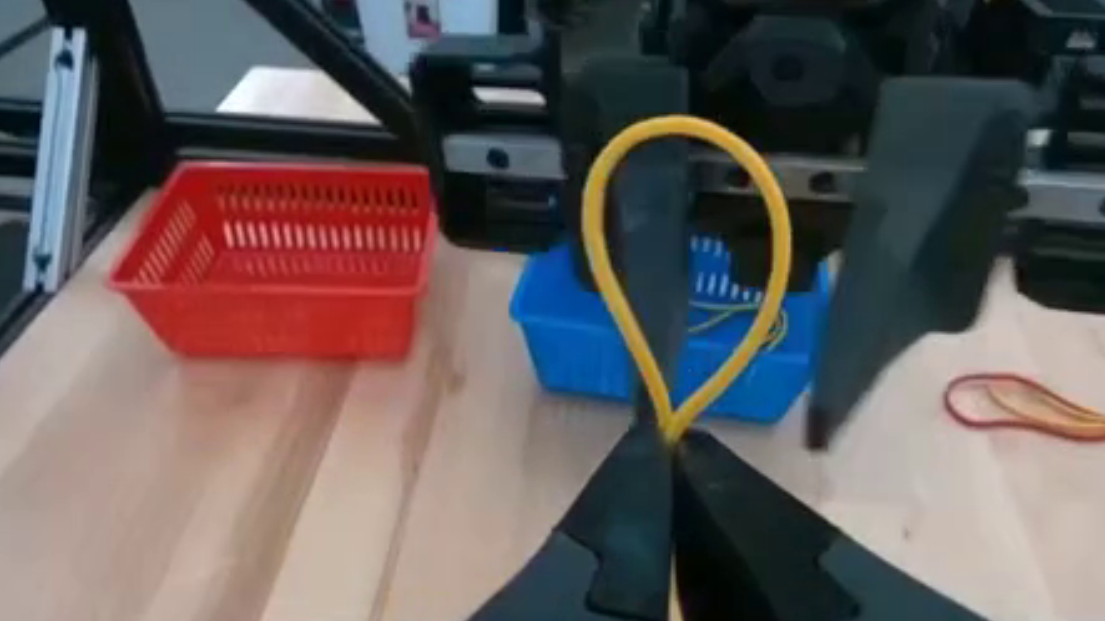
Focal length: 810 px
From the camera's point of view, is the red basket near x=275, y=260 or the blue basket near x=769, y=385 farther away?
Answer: the red basket
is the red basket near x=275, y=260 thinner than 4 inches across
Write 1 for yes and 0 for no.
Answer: 0
